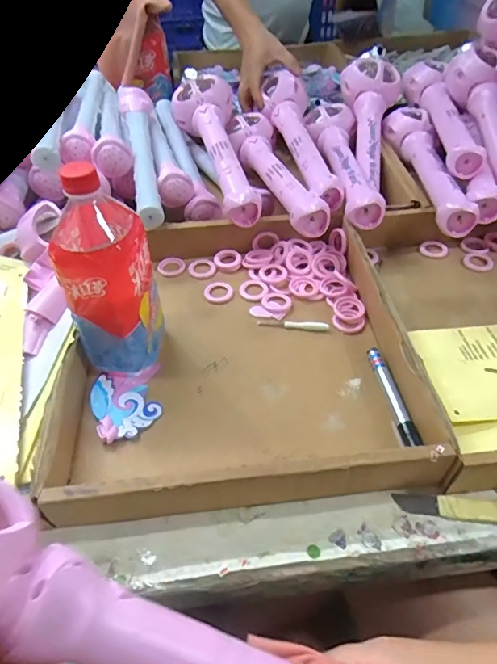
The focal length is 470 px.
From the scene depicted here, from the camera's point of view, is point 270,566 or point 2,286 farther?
point 2,286

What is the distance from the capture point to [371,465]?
38.5 cm

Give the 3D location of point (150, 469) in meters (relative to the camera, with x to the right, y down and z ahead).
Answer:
(-0.091, 0.128, 0.435)

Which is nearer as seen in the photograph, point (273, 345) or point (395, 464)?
point (395, 464)

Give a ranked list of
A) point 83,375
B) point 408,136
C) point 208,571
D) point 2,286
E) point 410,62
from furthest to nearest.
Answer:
point 410,62
point 408,136
point 2,286
point 83,375
point 208,571

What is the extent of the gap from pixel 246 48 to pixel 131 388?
0.666 meters

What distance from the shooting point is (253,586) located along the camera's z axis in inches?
14.85

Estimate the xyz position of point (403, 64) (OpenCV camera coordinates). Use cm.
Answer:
(37.6, -65.1, 113.8)

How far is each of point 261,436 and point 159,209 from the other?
1.020 ft

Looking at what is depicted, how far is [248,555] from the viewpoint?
389 mm

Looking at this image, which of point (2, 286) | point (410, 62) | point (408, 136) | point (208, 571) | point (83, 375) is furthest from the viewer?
point (410, 62)

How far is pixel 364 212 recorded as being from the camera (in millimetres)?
609

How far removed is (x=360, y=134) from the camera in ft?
2.488

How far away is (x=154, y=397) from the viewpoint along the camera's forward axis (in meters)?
0.494

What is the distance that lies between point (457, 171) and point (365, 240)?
0.495ft

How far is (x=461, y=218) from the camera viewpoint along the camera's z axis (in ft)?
1.902

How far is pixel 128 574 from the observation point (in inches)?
14.98

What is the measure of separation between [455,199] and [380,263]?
119 mm

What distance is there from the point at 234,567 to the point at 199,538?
0.039m

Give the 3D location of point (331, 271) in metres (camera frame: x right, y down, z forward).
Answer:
(0.110, -0.081, 0.623)

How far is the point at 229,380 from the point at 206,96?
0.485 m

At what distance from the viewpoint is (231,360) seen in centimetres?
52.7

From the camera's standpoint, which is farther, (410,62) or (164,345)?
(410,62)
